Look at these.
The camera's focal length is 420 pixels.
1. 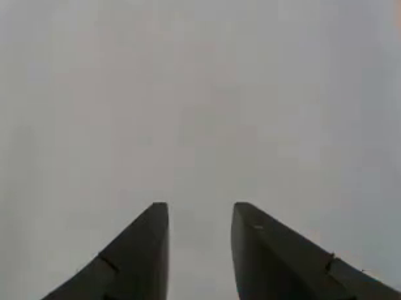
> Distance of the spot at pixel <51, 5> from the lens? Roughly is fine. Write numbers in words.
fifteen centimetres
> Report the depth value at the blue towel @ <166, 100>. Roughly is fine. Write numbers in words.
sixteen centimetres
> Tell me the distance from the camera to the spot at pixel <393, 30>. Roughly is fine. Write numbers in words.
eighteen centimetres
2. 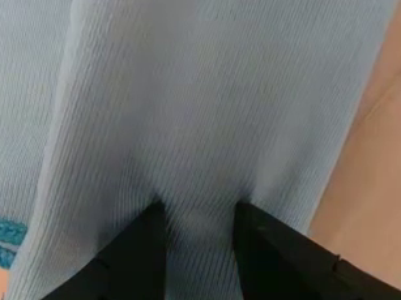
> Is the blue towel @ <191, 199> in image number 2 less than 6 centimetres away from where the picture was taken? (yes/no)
no
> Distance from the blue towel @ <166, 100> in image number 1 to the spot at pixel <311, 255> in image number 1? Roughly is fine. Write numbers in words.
nine centimetres
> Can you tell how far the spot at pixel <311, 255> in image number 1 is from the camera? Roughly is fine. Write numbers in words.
eight centimetres
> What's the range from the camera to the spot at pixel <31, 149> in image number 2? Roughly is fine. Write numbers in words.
eleven centimetres
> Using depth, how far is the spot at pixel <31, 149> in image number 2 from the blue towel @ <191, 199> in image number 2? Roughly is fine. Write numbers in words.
four centimetres
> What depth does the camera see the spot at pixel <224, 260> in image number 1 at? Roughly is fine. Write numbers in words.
fifteen centimetres
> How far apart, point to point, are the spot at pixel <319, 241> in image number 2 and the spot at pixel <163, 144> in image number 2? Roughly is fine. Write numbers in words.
five centimetres
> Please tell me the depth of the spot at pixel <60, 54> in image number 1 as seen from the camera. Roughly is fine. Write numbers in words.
fifteen centimetres
